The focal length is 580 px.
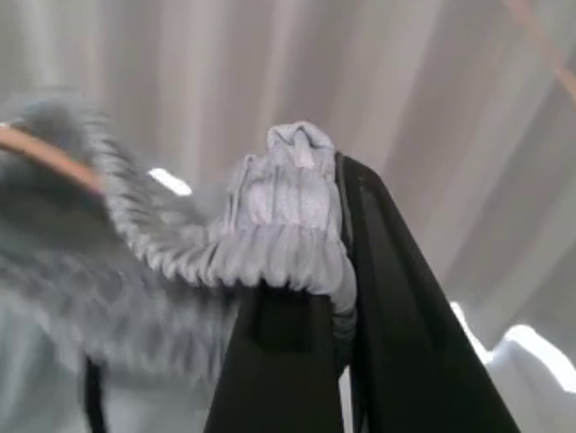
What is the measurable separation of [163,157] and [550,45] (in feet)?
2.90

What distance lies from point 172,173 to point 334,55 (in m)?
0.55

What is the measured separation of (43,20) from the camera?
1243 mm

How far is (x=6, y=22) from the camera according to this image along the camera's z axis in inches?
50.58

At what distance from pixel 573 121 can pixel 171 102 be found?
80.0cm

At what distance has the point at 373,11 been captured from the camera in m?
0.94

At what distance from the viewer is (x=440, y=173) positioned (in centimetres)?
109.3

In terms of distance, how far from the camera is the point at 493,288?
1205mm

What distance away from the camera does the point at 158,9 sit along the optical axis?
110.9 cm

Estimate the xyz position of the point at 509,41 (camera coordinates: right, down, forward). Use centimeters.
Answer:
(34.3, -27.2, 88.1)

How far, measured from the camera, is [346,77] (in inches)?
41.07

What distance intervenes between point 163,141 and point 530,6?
0.84 metres

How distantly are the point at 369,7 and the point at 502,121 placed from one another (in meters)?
0.30

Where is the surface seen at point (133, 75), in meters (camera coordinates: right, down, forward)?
(-0.336, -0.307, 1.225)

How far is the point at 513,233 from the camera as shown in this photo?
110.3 centimetres

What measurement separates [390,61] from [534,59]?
230 millimetres

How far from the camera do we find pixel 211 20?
1.07m

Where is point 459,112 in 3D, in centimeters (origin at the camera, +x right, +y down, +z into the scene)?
(29.8, -18.1, 99.4)
